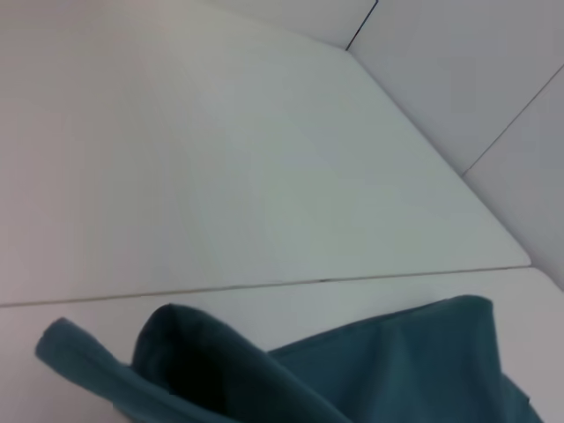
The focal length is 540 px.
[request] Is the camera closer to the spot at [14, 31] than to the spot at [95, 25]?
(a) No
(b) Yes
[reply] (b)
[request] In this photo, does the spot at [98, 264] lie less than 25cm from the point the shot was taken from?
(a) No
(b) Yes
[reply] (a)
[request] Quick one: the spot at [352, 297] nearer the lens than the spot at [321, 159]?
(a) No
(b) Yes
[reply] (b)
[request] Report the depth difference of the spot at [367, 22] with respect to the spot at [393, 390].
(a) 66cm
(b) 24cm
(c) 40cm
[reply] (a)
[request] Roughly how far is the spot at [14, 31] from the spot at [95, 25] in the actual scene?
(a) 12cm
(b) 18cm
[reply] (a)
